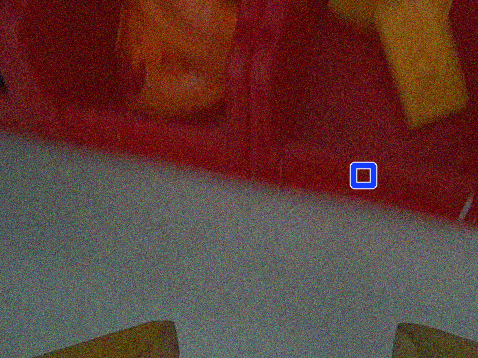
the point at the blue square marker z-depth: 185 mm
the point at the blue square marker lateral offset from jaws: right: 36 mm
